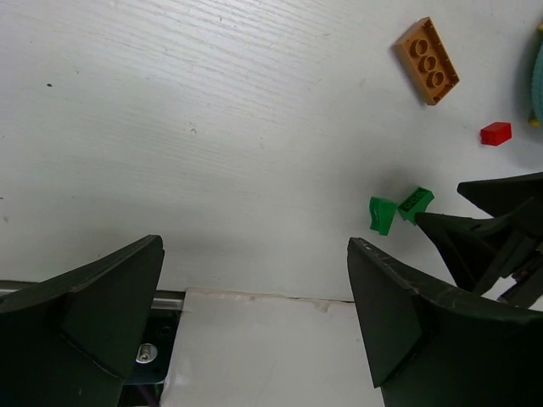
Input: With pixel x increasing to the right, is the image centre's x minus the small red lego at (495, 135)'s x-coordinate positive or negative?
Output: negative
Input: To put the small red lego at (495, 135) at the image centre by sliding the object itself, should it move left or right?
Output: left
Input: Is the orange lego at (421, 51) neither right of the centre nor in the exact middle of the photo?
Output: no
